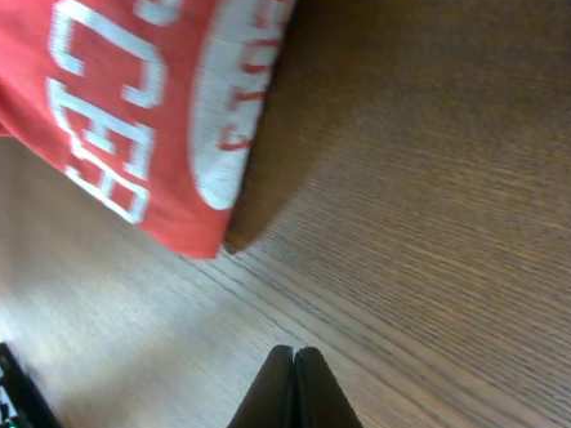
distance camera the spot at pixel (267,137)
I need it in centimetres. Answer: 22.9 cm
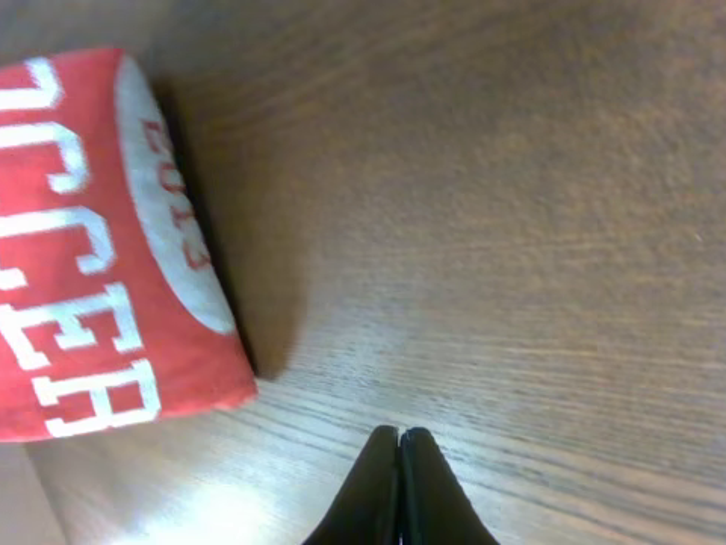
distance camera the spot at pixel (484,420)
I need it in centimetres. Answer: 18.9 cm
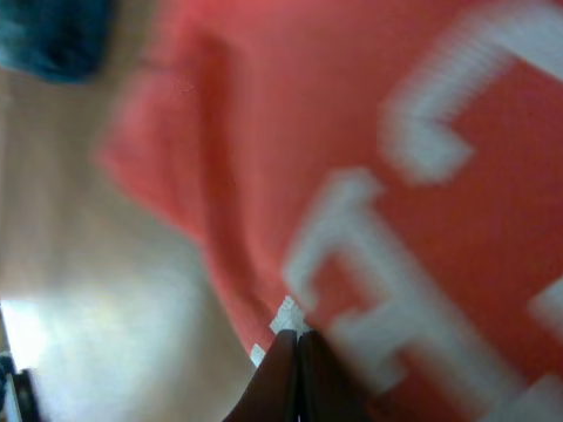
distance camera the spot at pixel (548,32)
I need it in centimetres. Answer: 7.7 cm
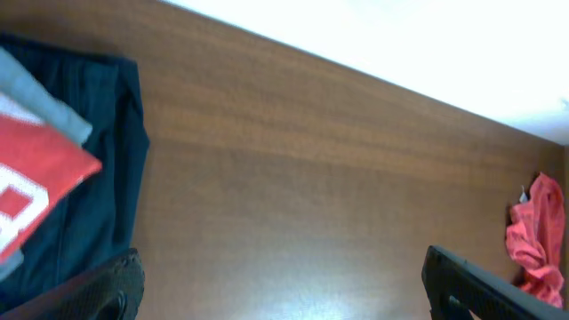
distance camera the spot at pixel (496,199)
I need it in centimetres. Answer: 62.9 cm
